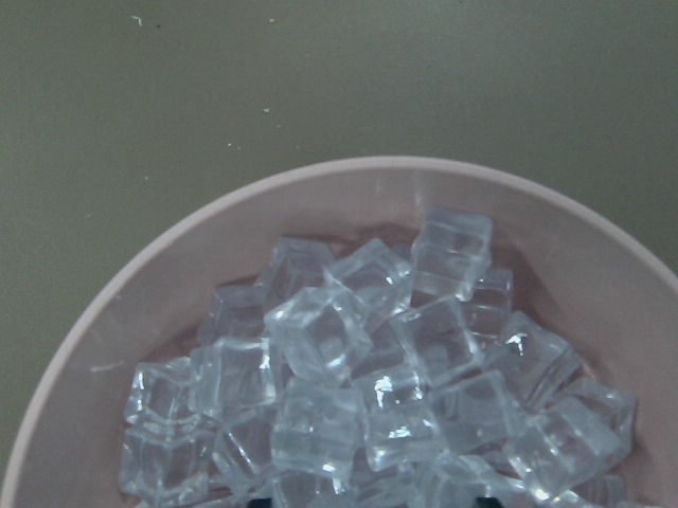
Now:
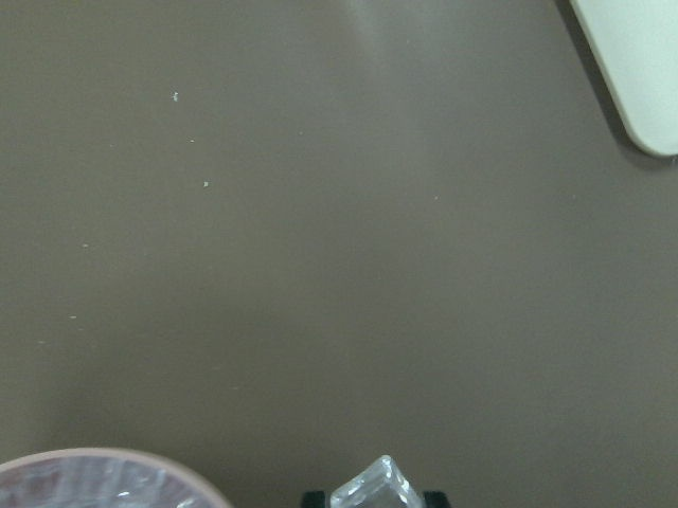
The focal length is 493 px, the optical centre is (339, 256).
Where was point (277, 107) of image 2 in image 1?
out of view
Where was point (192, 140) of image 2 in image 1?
out of view
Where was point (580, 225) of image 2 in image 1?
out of view
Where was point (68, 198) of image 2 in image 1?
out of view
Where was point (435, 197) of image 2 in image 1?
out of view
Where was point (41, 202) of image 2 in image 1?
out of view
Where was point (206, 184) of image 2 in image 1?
out of view
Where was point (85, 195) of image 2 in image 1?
out of view
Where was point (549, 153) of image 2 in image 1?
out of view
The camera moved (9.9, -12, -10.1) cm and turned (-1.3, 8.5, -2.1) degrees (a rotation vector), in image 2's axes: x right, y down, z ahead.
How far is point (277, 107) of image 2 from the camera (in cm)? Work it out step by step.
In image 1: out of view, so can't triangulate
Depth by eye ≈ 37.9 cm
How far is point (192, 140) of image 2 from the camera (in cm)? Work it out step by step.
In image 1: out of view, so can't triangulate
Depth by eye ≈ 36.5 cm
